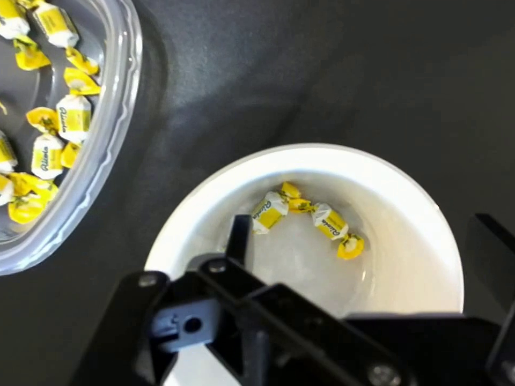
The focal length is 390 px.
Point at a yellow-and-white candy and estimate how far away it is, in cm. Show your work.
Position in the image: (73, 108)
Edge pixels: (73, 95), (73, 142)
Size in pixels = 142 − 95 = 47 px
Actual size ≈ 2.6 cm
Depth = focal length × actual size ÷ size in pixels = 390 × 2.6 ÷ 47 = 21.6 cm
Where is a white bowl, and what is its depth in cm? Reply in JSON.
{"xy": [402, 279], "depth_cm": 24.0}
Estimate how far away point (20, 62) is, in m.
0.210
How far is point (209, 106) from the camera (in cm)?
24.6
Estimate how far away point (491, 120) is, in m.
0.272
